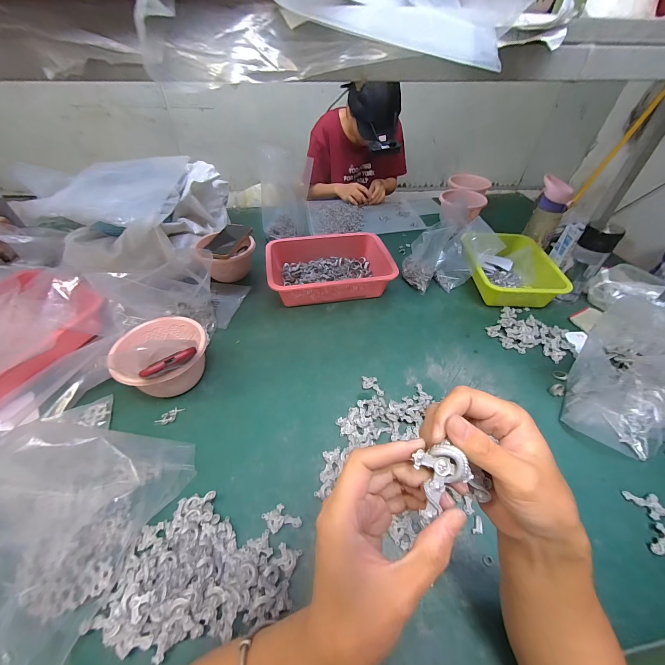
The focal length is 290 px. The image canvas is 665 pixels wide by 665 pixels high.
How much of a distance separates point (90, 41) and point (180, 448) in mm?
476

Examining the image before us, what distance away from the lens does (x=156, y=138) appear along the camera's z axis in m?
1.806

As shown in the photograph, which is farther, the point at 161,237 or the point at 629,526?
the point at 161,237

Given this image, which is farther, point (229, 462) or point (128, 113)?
point (128, 113)

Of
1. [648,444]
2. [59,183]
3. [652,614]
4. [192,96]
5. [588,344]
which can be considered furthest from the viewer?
[192,96]

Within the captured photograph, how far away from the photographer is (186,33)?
26.6 cm

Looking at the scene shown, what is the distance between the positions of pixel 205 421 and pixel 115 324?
27.6 centimetres

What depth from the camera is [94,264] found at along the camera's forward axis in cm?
64.1

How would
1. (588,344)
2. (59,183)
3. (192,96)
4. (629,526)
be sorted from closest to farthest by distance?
(629,526), (588,344), (59,183), (192,96)

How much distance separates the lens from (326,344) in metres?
0.615

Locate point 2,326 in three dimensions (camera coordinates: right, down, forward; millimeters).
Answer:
(-561, -10, 500)

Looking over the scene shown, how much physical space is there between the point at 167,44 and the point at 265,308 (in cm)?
48.1

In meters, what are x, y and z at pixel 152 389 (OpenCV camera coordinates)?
(-0.297, 0.093, 0.485)

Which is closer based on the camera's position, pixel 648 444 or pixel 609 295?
pixel 648 444

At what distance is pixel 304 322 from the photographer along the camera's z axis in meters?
0.671

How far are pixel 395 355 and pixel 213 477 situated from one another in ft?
1.245

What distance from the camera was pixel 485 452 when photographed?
0.550ft

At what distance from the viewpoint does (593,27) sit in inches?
13.71

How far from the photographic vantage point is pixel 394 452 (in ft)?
0.581

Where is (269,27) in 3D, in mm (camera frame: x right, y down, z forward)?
(-57, -278, 268)

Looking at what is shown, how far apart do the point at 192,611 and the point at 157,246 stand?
0.670 metres

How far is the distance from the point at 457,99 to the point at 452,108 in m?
0.048

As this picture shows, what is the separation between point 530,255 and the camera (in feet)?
2.564
